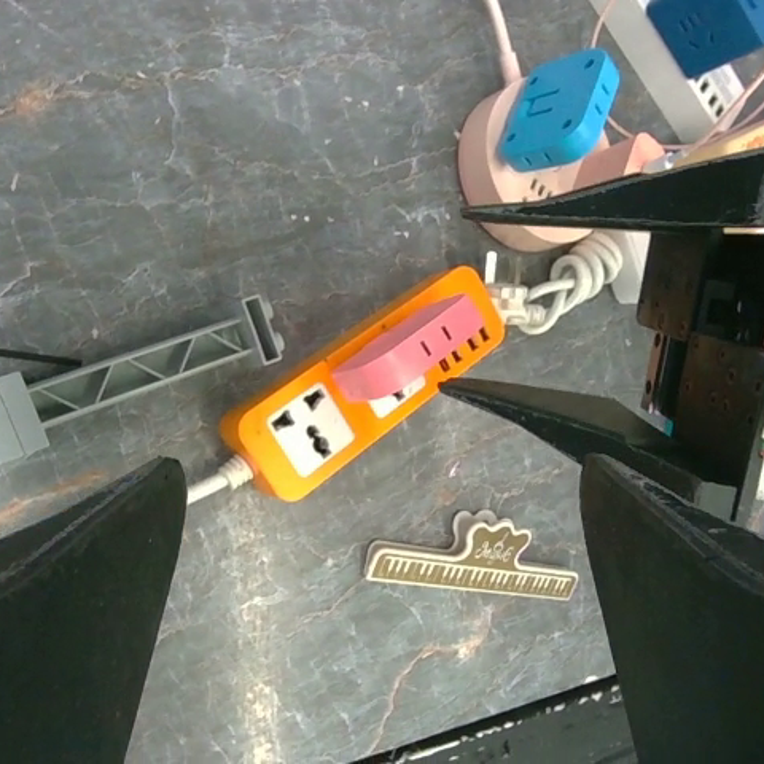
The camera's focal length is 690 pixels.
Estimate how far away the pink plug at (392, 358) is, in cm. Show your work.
Real size ≈ 7.1 cm
Edge pixels: (339, 389), (477, 312)
Apparent size = sqrt((477 - 339)^2 + (389 - 312)^2) = 158 px
Depth = focal length * real size / apparent size = 690 * 7.1 / 158 = 31.0 cm
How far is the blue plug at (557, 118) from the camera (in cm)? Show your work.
Real size ≈ 6.9 cm
Edge pixels: (539, 168), (584, 49)
Apparent size = sqrt((584 - 539)^2 + (168 - 49)^2) = 127 px
Depth = focal length * real size / apparent size = 690 * 6.9 / 127 = 37.5 cm
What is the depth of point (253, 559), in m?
0.344
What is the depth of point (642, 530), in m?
0.111
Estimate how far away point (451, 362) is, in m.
0.368
